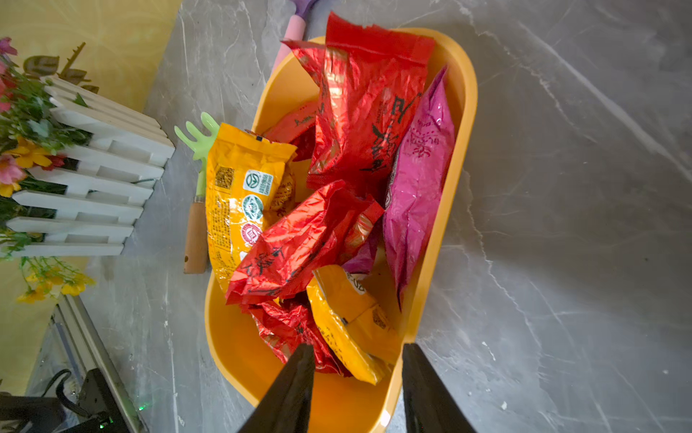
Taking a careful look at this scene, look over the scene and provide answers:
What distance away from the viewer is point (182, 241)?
33.2 centimetres

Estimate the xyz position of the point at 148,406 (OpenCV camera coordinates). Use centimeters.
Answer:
(-26.6, 23.0, 31.7)

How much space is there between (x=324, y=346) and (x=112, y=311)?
16.88 inches

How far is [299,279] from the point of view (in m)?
0.14

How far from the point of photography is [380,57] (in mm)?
122

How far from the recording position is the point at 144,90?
1.536 ft

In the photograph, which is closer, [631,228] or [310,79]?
[631,228]

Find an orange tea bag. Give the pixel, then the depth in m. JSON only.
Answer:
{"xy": [347, 329], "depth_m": 0.117}

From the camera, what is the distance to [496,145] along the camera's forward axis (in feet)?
0.59

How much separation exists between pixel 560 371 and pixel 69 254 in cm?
57.3

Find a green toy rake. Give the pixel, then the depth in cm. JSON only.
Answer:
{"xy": [199, 149], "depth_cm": 33.0}

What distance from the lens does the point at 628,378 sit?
0.14 m

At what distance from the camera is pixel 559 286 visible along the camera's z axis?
0.15 m

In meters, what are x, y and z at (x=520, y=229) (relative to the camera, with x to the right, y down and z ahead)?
(0.115, 0.008, 0.166)

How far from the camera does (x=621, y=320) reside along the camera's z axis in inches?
5.48

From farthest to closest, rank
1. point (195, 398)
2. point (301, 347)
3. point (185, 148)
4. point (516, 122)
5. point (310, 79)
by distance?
1. point (185, 148)
2. point (195, 398)
3. point (310, 79)
4. point (516, 122)
5. point (301, 347)

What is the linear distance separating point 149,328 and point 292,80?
36.8 centimetres

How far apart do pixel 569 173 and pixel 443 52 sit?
4.33 inches

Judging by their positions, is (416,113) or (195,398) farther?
(195,398)
